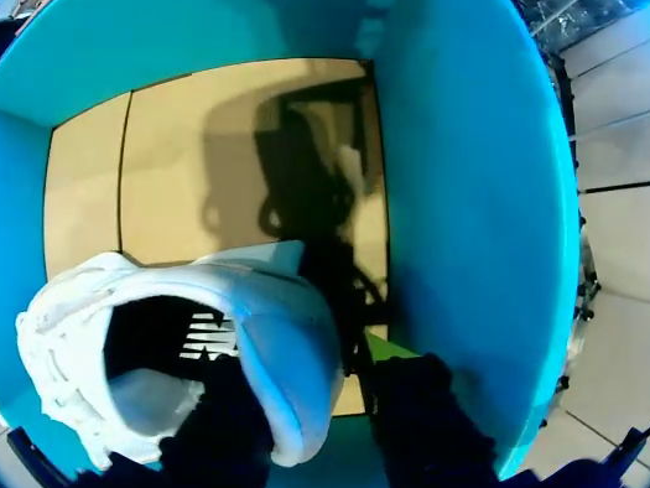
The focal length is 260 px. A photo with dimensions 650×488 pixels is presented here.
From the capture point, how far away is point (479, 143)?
0.066 meters

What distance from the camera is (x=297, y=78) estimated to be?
166 mm

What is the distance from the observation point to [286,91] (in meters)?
0.166

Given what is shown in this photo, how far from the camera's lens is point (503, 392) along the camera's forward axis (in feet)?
0.182

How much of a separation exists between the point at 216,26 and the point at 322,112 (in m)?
0.100

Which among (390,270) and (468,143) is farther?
(390,270)

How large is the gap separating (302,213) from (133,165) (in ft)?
0.482

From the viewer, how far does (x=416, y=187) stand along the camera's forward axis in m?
0.122

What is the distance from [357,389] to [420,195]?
0.147 m

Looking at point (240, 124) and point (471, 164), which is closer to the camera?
point (471, 164)

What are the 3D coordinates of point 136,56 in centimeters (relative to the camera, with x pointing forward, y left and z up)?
(11.8, 14.2, 13.7)

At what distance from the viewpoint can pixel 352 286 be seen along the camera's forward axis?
0.568 ft

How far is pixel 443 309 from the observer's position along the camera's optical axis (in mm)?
99

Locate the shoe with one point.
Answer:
[268, 326]

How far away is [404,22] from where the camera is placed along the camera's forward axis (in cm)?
9.6

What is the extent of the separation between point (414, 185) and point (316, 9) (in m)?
0.125

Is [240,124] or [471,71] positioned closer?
[471,71]

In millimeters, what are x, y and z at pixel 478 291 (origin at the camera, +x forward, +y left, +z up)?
(75, -50, -16)
